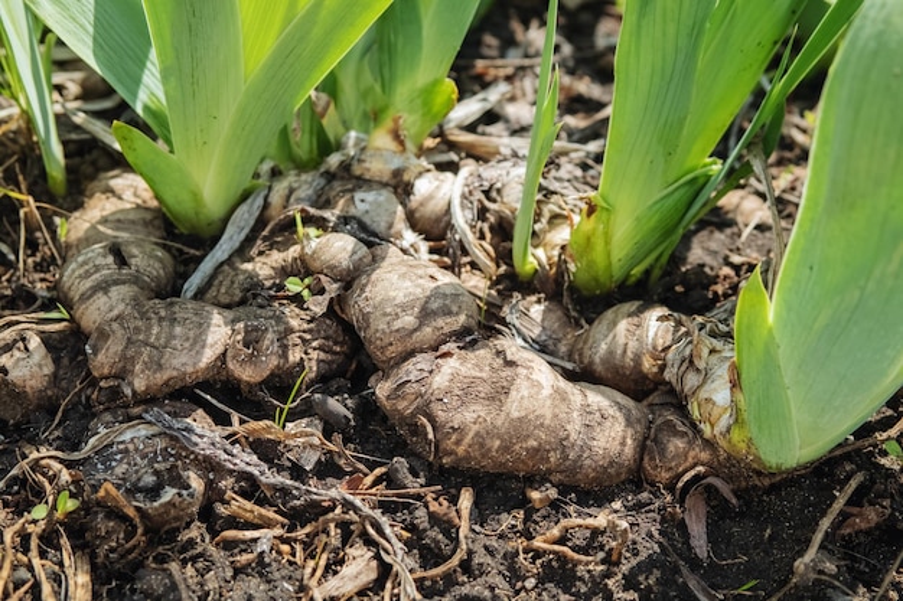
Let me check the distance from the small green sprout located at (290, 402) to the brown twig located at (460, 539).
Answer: It's about 85 mm.
